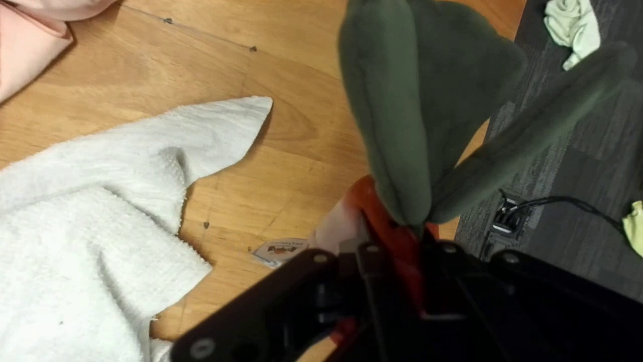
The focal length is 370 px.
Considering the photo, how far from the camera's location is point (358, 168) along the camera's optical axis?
0.333 metres

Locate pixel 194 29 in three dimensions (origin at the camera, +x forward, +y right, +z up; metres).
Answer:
(0.295, -0.103, 0.123)

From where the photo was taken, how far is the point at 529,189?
1403 millimetres

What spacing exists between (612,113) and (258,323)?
179.0 cm

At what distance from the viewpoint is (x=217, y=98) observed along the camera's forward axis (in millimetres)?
304

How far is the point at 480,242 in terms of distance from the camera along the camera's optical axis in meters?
1.389

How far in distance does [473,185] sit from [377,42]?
7.4 centimetres

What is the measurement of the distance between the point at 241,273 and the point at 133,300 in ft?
0.278

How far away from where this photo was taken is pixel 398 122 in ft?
0.499

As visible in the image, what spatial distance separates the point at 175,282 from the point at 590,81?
292 millimetres

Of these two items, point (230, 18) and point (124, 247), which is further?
point (230, 18)

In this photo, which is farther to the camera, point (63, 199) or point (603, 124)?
point (603, 124)

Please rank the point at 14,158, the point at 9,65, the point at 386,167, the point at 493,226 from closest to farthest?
the point at 386,167 < the point at 9,65 < the point at 14,158 < the point at 493,226

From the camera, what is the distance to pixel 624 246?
1.530m

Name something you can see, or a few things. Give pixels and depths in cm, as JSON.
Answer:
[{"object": "white towel", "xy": [85, 241], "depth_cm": 26.8}]

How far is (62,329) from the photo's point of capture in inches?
10.60

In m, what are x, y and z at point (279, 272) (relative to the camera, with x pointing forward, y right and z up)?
(0.113, -0.013, -0.027)

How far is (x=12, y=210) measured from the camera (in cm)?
27.0
